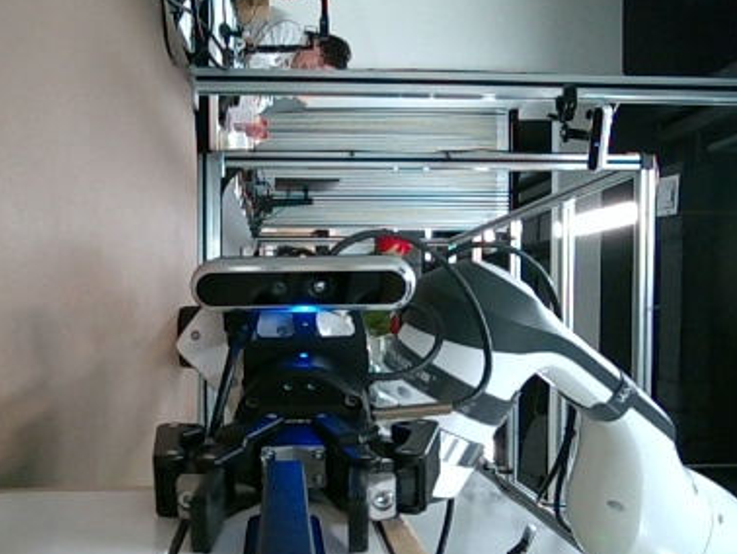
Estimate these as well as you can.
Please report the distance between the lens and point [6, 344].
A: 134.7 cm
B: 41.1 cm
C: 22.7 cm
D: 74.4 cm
B
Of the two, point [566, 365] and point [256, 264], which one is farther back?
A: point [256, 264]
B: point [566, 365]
B
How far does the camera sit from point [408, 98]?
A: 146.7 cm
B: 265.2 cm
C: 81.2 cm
A
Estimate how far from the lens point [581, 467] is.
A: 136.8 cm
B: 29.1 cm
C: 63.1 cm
C
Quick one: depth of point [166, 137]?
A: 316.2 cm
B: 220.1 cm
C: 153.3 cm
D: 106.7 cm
D
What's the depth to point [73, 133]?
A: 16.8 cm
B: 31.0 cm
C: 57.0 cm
C
